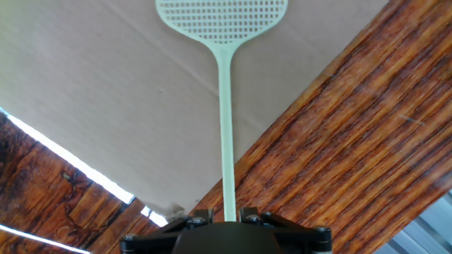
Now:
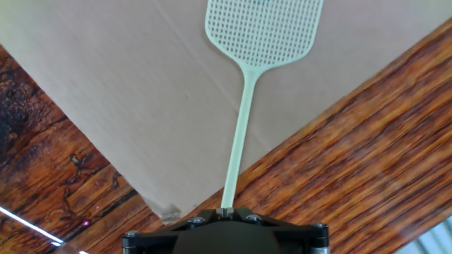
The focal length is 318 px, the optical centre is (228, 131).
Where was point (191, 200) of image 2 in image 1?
[191, 196]
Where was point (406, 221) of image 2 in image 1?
[430, 177]
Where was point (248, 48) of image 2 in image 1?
[212, 25]
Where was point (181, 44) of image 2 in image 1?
[139, 35]
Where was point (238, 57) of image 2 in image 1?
[204, 37]
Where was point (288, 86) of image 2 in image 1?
[270, 57]
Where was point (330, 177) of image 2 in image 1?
[337, 146]
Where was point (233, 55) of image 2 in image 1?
[198, 36]
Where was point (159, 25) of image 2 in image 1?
[110, 19]
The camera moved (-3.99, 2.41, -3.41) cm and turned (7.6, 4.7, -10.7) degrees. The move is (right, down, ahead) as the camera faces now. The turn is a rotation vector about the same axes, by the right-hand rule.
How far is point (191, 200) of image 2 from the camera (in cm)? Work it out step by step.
Match in image 1: (191, 196)
Lens distortion: small
With the camera's turn undone = (191, 196) rotated by (-7.6, -4.7, 10.7) degrees = (146, 231)
Parallax in x = 146 - 191 = -45 px
Pixels from centre = 146 - 228 = -82 px
Depth = (focal length × move right - pixels from centre × move ahead) / parallax = (318 × (-3.99) - (-82) × (-3.41)) / (-45) = (-1268.82 - 279.62) / (-45) = -1548.44 / (-45) = 34.4 cm
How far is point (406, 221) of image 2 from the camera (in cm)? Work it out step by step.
Match in image 1: (430, 177)
Lens distortion: small
With the camera's turn undone = (430, 177) rotated by (-7.6, -4.7, 10.7) degrees = (386, 252)
Parallax in y = 252 - 221 = 31 px
Pixels from centre = 252 - 131 = 121 px
Depth = (focal length × move down - pixels from centre × move ahead) / parallax = (318 × 2.41 - 121 × (-3.41)) / 31 = (766.38 - (-412.61)) / 31 = 1178.99 / 31 = 38.0 cm
